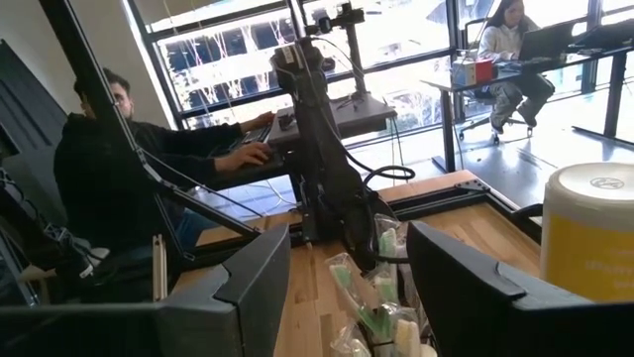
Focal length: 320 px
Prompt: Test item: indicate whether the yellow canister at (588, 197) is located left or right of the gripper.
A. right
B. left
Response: A.

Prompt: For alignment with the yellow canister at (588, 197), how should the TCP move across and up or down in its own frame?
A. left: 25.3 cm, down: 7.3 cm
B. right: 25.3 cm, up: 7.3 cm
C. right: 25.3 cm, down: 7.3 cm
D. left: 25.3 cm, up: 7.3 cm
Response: C.

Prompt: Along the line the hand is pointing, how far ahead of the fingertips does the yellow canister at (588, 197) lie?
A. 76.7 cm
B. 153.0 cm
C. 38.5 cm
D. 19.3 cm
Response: D.

